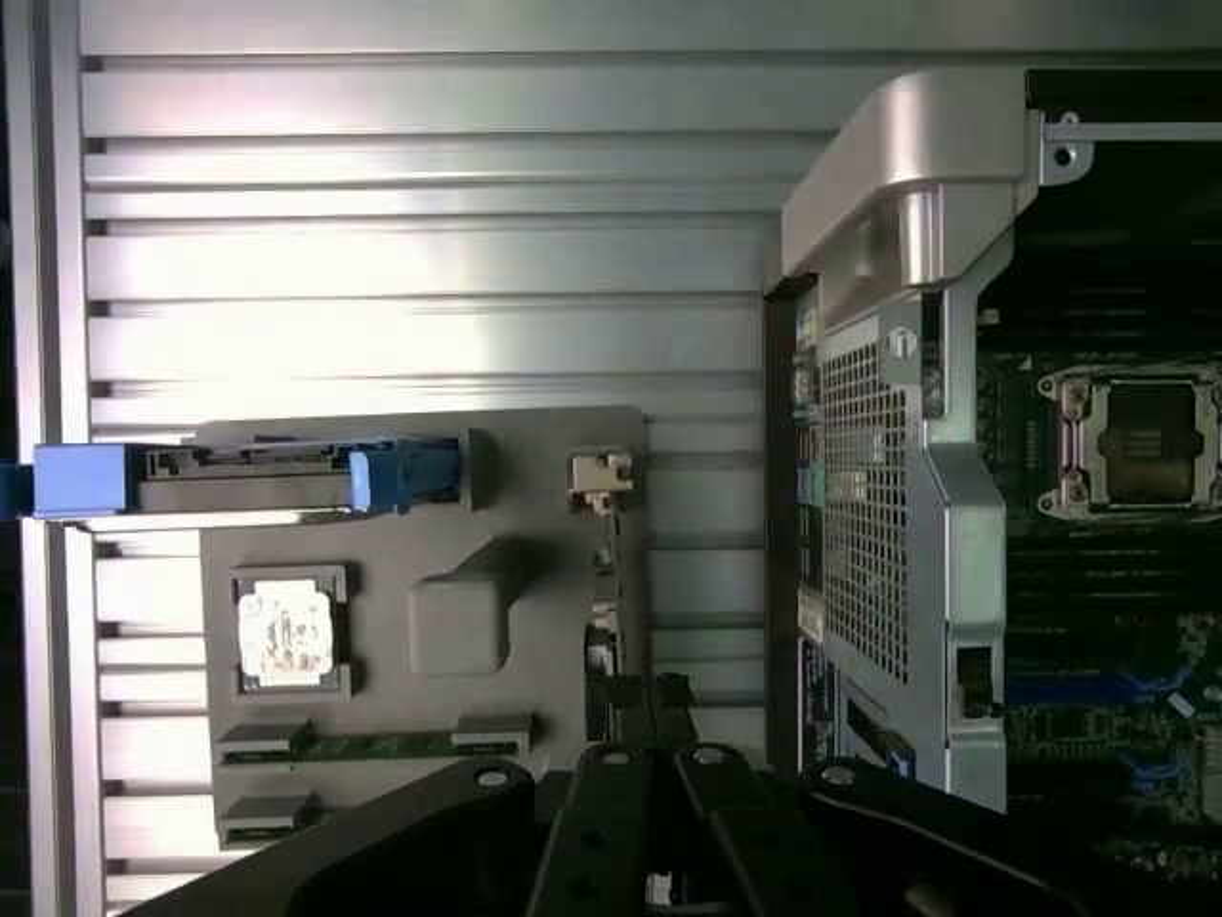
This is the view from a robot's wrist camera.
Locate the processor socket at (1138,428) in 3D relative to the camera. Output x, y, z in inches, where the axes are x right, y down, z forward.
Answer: 10.0, -0.7, 14.0
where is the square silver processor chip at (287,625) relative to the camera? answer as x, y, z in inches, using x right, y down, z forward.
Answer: -5.9, 2.9, 13.7
